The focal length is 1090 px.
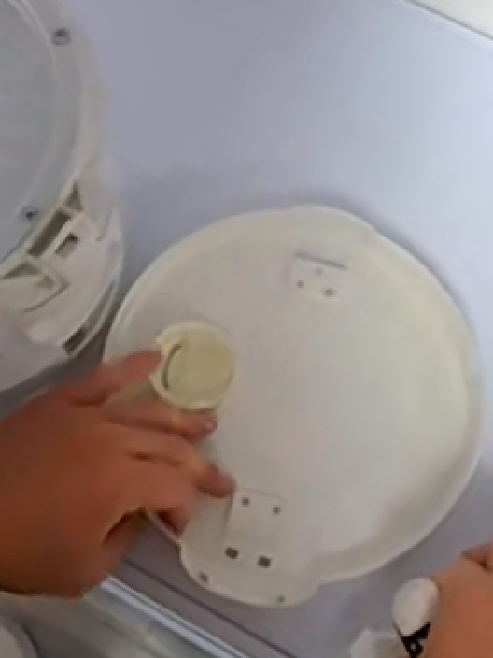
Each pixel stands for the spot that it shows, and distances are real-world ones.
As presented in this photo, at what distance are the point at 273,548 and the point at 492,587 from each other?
0.408 ft

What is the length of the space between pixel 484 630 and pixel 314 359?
0.195 m

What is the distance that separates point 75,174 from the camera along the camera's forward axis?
45.9 centimetres

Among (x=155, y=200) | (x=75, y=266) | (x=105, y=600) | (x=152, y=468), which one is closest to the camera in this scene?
(x=75, y=266)

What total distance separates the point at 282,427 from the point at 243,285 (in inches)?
3.36

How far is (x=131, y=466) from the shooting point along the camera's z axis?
0.534 metres

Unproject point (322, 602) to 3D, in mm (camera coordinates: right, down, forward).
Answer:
(40, 145, 593)

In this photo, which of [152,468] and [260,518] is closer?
[152,468]

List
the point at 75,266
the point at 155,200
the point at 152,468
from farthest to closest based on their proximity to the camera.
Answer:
the point at 155,200, the point at 152,468, the point at 75,266

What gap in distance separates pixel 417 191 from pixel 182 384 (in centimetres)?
19.5

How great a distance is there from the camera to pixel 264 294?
63.9 cm

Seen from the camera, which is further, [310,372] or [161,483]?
[310,372]

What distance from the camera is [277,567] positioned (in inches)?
23.12

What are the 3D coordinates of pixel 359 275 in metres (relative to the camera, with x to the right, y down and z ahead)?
(0.065, -0.031, 0.642)

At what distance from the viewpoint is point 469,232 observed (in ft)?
2.214

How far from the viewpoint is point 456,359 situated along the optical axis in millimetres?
625

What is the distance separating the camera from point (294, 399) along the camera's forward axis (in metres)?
0.628

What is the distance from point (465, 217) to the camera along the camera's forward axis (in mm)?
677

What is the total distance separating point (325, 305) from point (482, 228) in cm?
11.3

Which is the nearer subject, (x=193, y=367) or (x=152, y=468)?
(x=152, y=468)

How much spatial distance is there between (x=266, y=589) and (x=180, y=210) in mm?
234

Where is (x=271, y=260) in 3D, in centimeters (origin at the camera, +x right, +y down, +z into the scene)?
(1.4, -4.0, 64.3)

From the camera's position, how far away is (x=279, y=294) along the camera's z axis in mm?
640
